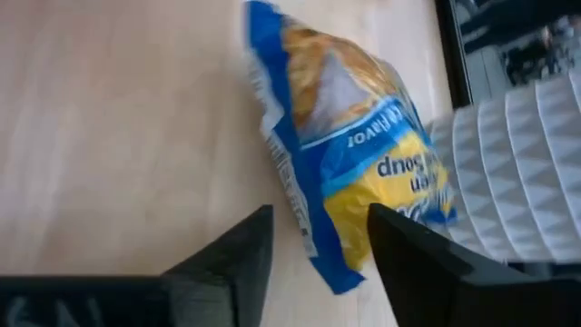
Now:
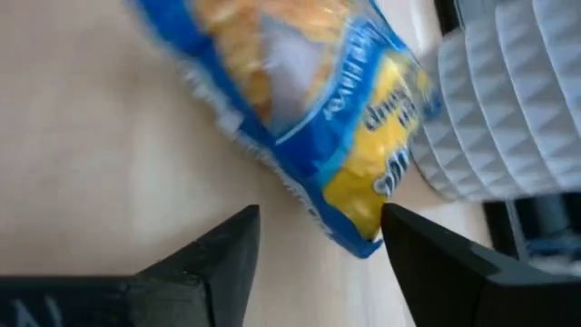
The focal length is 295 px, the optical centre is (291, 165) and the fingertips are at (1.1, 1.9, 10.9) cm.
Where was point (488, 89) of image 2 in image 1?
[495, 165]
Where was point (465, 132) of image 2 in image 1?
[471, 198]
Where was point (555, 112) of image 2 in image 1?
[552, 194]
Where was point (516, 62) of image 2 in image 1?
[520, 146]
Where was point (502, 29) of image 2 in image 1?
[509, 116]
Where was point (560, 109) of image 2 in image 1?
[557, 192]
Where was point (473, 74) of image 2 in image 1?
[483, 150]
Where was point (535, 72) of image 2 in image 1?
[536, 157]
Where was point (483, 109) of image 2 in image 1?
[489, 181]
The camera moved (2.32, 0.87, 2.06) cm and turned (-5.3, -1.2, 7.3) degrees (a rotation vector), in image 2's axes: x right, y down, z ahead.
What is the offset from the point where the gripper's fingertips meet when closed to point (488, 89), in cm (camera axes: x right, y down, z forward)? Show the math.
In image 1: (495, 165)
Lens distortion: small
With the camera's turn undone = (495, 165) rotated by (5.3, 1.2, -7.3) degrees = (503, 110)
Disparity in y = 110 - 89 = 21 px
Pixels from centre = 110 - 165 = -55 px
Depth = (focal length · move down - pixels from centre · move ahead) / disparity = (295 · 0.87 - (-55) · 2.06) / 21 = (256.65 - (-113.3)) / 21 = 369.95 / 21 = 17.6 cm
Right of the camera ≈ 11.9 cm
Down from the camera ≈ -4.6 cm
From the fingertips = (right, down, depth) - fingertips = (11.9, -4.6, 17.6) - (1.1, 1.9, 10.9) = (10.8, -6.5, 6.7) cm
Is that point where the fingertips would close? no
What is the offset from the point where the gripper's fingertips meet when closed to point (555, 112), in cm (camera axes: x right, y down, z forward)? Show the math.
In image 1: (552, 194)
Lens distortion: small
With the camera's turn undone = (552, 194) rotated by (5.3, 1.2, -7.3) degrees = (563, 133)
Disparity in y = 133 - 112 = 21 px
Pixels from centre = 133 - 165 = -32 px
Depth = (focal length · move down - pixels from centre · move ahead) / disparity = (295 · 0.87 - (-32) · 2.06) / 21 = (256.65 - (-65.92)) / 21 = 322.57 / 21 = 15.4 cm
Right of the camera ≈ 14.0 cm
Down from the camera ≈ -2.8 cm
From the fingertips = (right, down, depth) - fingertips = (14.0, -2.8, 15.4) - (1.1, 1.9, 10.9) = (12.9, -4.7, 4.5) cm
Is that point where the fingertips would close? no
